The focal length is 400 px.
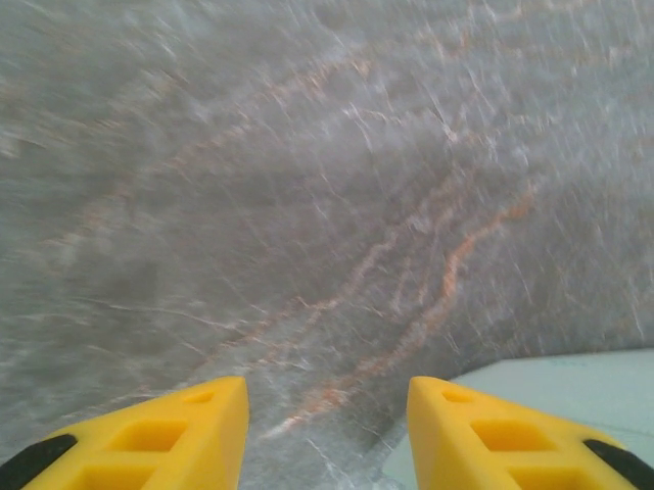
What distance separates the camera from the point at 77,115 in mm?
114

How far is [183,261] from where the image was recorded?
12.4 centimetres

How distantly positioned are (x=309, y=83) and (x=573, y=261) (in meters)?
0.18

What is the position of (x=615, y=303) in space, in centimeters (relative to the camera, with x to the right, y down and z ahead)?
(17.6, 3.5, 23.9)

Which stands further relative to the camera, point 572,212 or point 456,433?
point 572,212

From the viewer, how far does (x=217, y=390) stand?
8.1cm

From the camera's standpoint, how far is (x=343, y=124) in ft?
0.52

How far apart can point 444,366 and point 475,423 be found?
0.345 ft

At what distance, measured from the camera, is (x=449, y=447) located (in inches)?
2.57

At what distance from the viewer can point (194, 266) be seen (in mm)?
126

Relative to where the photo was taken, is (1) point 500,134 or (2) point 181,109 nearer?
(2) point 181,109

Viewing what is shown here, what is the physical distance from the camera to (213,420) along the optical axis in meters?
0.07

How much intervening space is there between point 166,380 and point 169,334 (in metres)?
0.01

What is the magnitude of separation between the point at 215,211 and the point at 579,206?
211 millimetres

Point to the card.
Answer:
[552,392]

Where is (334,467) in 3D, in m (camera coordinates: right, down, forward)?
(0.004, 0.078, 0.141)

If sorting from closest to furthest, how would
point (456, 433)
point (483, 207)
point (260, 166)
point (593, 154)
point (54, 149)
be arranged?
1. point (456, 433)
2. point (54, 149)
3. point (260, 166)
4. point (483, 207)
5. point (593, 154)

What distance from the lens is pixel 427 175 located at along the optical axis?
6.96 inches
